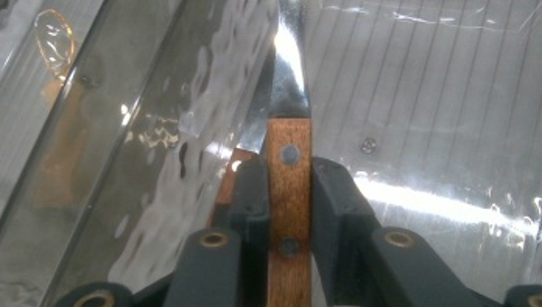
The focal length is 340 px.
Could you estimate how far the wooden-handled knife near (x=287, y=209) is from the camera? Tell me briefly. It's about 9.0 centimetres away.
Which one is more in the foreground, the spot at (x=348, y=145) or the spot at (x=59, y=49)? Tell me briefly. That's the spot at (x=348, y=145).
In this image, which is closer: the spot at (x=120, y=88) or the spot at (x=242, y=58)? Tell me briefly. The spot at (x=120, y=88).
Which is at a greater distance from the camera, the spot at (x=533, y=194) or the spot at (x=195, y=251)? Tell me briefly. The farther one is the spot at (x=533, y=194).
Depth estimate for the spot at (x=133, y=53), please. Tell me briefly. The depth is 14.9 centimetres.
